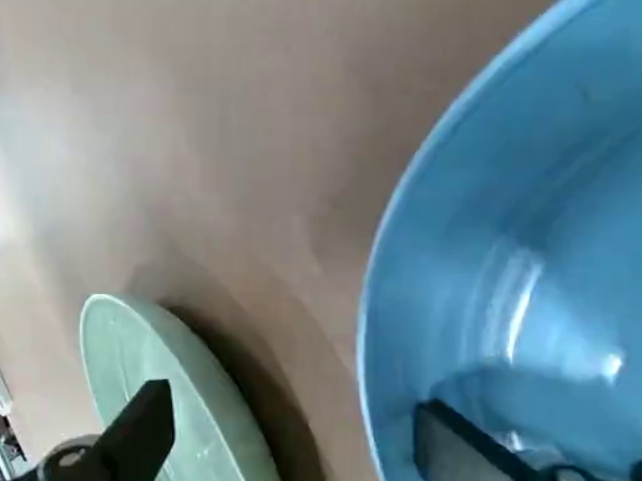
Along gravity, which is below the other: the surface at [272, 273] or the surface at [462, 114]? the surface at [272, 273]
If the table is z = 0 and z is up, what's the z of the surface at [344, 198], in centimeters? 0.0cm
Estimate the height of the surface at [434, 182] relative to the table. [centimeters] 2.3cm
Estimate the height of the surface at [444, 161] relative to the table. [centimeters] 2.4cm
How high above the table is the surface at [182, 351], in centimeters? 2.0cm
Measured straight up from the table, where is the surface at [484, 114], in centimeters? 2.3cm
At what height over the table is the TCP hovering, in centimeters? 2.4cm
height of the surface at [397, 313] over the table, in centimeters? 2.2cm
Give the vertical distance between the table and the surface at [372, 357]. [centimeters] 2.9cm
